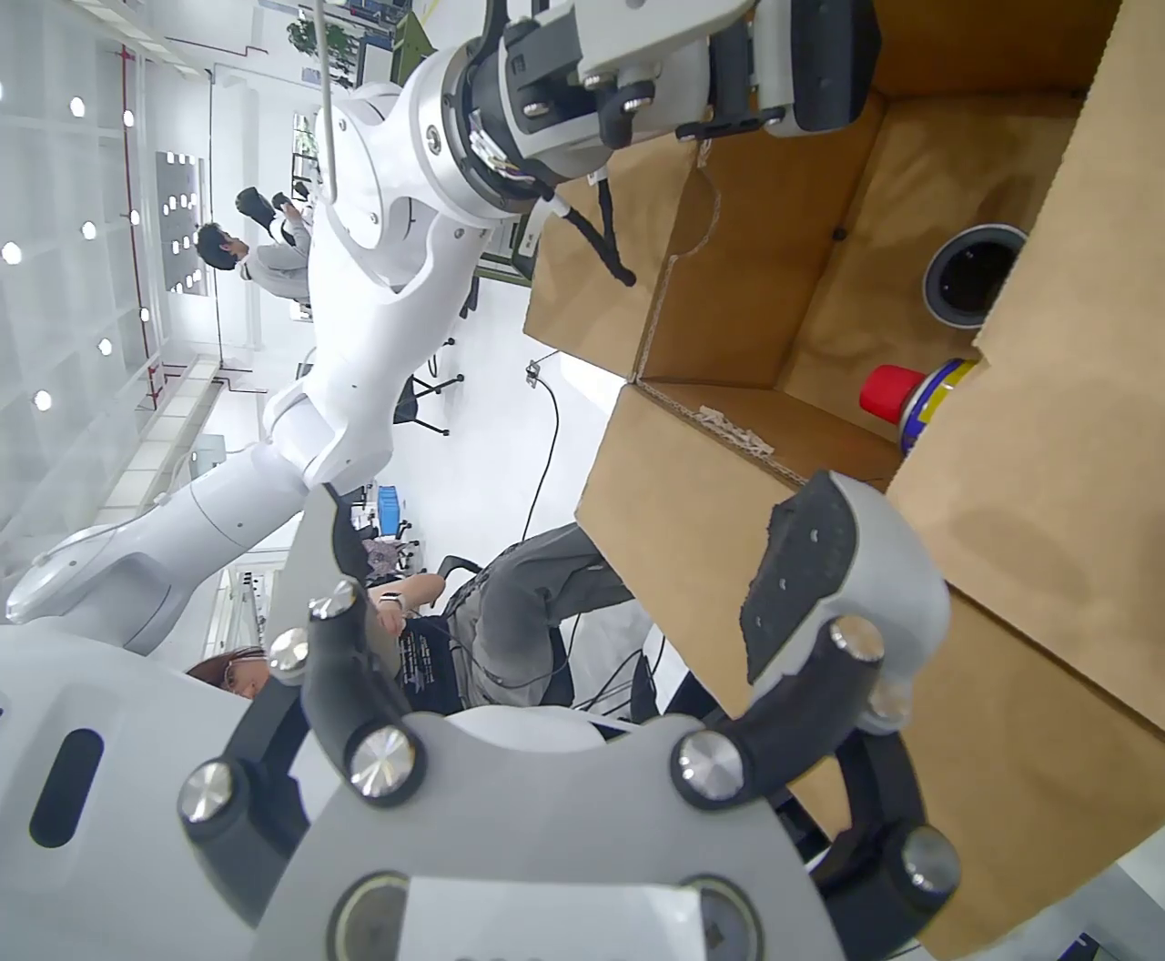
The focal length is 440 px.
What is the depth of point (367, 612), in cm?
8.4
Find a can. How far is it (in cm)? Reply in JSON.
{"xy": [896, 391], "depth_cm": 25.4}
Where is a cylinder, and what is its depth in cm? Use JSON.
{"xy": [969, 277], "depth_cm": 20.5}
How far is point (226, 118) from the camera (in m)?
4.692
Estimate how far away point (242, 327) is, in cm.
523.0
